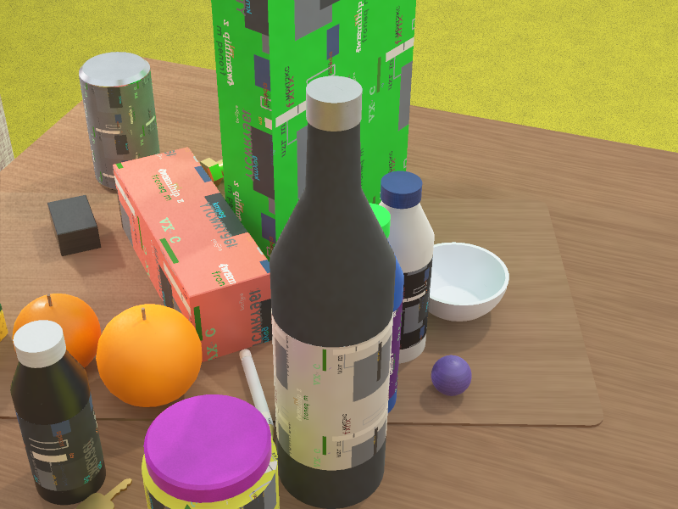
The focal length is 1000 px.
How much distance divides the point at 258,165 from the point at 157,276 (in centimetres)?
13.0

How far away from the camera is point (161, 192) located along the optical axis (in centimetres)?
85.9

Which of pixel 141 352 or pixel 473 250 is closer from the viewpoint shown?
pixel 141 352

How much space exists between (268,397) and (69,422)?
171mm

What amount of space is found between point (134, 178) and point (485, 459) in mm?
388

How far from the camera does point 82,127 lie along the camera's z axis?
1.086m

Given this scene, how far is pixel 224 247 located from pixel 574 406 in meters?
0.298

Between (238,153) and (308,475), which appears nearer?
(308,475)

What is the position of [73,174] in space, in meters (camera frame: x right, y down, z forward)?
(-0.269, -0.081, 1.013)

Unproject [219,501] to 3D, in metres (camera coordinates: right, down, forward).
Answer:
(-0.068, 0.141, 0.572)

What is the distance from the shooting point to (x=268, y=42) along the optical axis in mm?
743

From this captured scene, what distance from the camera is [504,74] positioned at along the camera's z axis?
2.777 meters

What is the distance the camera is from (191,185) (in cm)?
86.9

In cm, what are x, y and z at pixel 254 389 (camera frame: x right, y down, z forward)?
(-6.4, 10.2, 76.0)

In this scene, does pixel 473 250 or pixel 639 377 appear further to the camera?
pixel 473 250

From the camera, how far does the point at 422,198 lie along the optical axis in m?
0.980

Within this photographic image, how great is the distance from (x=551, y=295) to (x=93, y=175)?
0.470 m

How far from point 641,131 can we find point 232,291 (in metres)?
1.995

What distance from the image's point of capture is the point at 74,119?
3.611 feet

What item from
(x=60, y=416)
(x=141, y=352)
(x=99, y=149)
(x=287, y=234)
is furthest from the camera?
(x=99, y=149)

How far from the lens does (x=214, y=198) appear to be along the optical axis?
0.854 meters

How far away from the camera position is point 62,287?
2.847 ft

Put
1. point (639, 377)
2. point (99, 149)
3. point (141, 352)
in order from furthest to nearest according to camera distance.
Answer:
point (99, 149) > point (639, 377) > point (141, 352)
